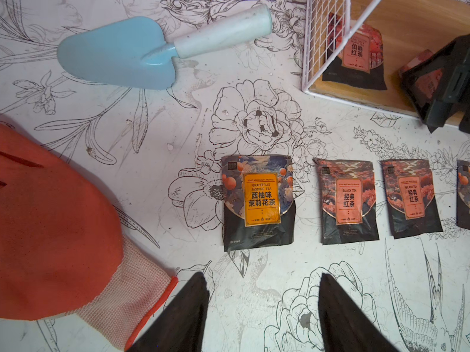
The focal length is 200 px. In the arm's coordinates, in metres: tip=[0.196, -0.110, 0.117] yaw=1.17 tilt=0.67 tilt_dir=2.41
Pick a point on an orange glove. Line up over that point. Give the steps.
Orange glove: pixel (52, 228)
Where the gripper would land: (238, 245)
Error right in the image ≈ -0.150 m
Error up in the image ≈ 0.019 m
Image right, in the arm's axes = (cos(yaw), sin(yaw)) = (cos(1.17), sin(1.17)) = (0.390, 0.921)
Image up, in the arm's axes = (-sin(yaw), cos(yaw)) = (-0.921, 0.390)
Move = error right × image right + error up × image up = -0.150 × (0.390, 0.921) + 0.019 × (-0.921, 0.390) = (-0.076, -0.131) m
Target = tip + move = (0.196, -0.110) + (-0.076, -0.131) = (0.120, -0.241) m
Length of the move = √((-0.076)² + (-0.131)²) = 0.151 m
Lined up already (within 0.02 m)? 0.151 ≥ 0.02, so no
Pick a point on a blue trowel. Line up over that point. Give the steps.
Blue trowel: pixel (119, 51)
Where the gripper would land: (238, 245)
Error right in the image ≈ -0.117 m
Error up in the image ≈ 0.173 m
Image right, in the arm's axes = (cos(yaw), sin(yaw)) = (cos(1.17), sin(1.17)) = (0.390, 0.921)
Image up, in the arm's axes = (-sin(yaw), cos(yaw)) = (-0.921, 0.390)
Move = error right × image right + error up × image up = -0.117 × (0.390, 0.921) + 0.173 × (-0.921, 0.390) = (-0.205, -0.040) m
Target = tip + move = (0.196, -0.110) + (-0.205, -0.040) = (-0.009, -0.150) m
Length of the move = √((-0.205)² + (-0.040)²) = 0.209 m
Lined up already (within 0.02 m)? 0.209 ≥ 0.02, so no
